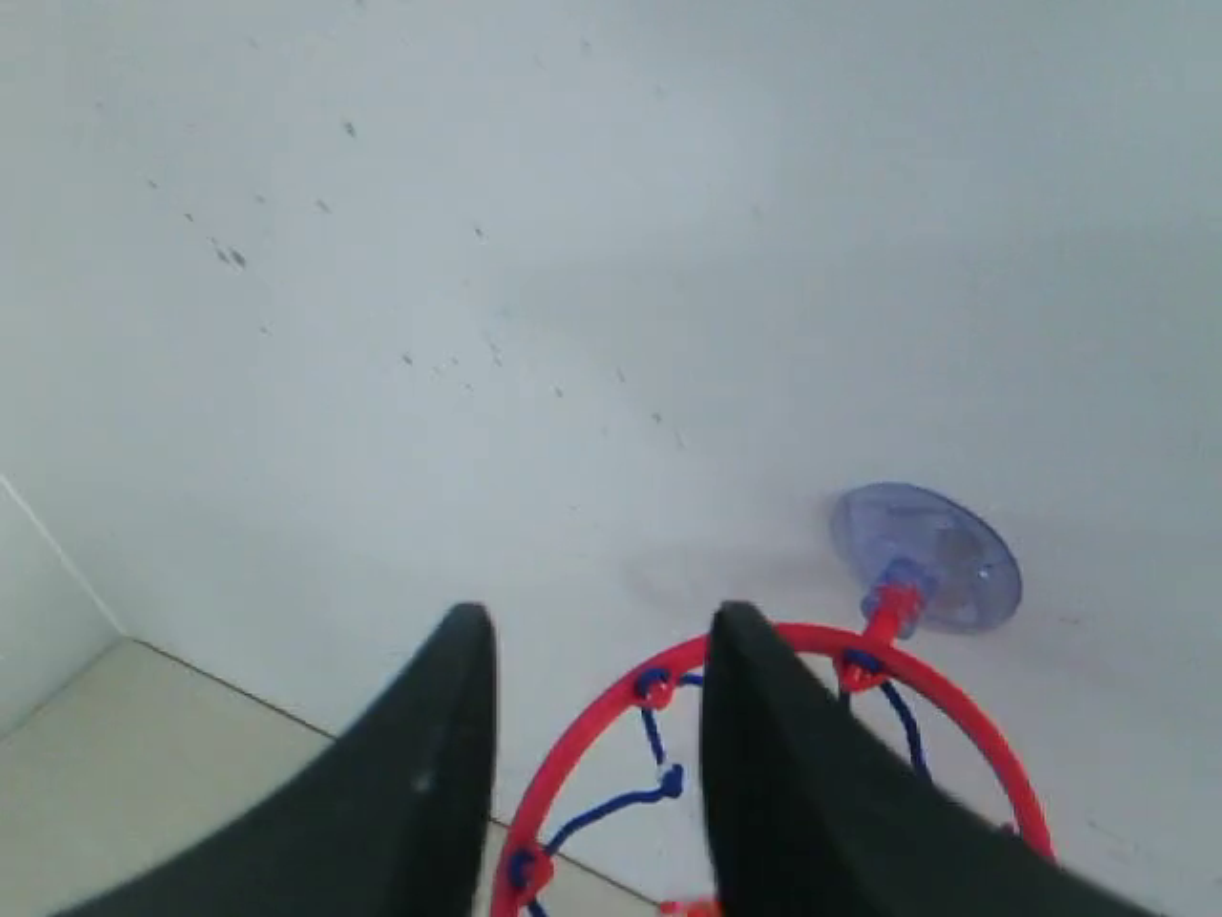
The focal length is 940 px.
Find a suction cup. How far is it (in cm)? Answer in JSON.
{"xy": [927, 554], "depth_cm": 20.0}
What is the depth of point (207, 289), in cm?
32.7
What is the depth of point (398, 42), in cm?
20.5
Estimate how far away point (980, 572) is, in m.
0.20
